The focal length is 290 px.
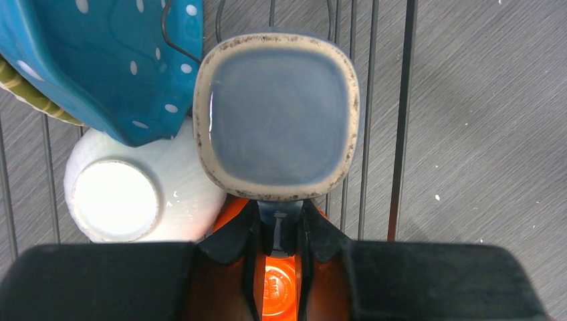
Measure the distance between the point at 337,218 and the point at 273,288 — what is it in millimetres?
101

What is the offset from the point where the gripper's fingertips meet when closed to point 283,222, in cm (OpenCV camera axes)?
(0.3, 0.4, -4.5)

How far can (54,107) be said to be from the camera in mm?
126

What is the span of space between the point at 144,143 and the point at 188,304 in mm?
123

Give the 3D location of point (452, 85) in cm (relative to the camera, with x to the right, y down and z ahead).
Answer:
(14.8, -6.6, 25.0)

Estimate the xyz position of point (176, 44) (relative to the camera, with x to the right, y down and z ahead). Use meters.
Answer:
(-0.081, -0.088, 0.217)

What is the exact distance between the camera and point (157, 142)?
184 millimetres

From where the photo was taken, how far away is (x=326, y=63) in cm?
7.1

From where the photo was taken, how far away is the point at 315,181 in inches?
3.00

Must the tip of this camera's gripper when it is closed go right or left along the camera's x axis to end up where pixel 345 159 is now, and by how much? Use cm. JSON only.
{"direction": "right", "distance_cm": 1.9}

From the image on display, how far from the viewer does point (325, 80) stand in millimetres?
72

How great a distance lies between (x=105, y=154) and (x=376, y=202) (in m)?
0.219

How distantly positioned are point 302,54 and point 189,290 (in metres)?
0.057

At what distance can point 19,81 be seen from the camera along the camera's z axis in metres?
0.109

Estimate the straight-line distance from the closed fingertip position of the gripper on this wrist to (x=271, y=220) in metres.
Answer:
0.046

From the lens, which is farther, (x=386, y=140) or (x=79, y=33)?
(x=386, y=140)

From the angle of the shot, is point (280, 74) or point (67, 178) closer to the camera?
point (280, 74)

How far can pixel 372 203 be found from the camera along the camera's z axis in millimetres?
267

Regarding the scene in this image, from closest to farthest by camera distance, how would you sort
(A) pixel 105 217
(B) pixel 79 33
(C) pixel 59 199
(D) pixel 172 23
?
(B) pixel 79 33 < (A) pixel 105 217 < (D) pixel 172 23 < (C) pixel 59 199

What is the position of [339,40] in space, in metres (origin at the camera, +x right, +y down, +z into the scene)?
(0.048, -0.103, 0.246)

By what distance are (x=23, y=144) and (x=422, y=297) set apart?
1.120 ft

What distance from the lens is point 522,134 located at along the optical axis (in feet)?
0.841

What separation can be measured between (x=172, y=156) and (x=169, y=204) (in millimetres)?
30

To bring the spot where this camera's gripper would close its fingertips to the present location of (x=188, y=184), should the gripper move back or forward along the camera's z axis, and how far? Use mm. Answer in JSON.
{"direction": "forward", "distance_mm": 41}

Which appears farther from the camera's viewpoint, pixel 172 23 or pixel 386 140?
pixel 386 140

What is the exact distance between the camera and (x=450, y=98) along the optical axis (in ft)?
0.827

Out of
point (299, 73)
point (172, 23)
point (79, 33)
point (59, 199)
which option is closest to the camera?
point (299, 73)
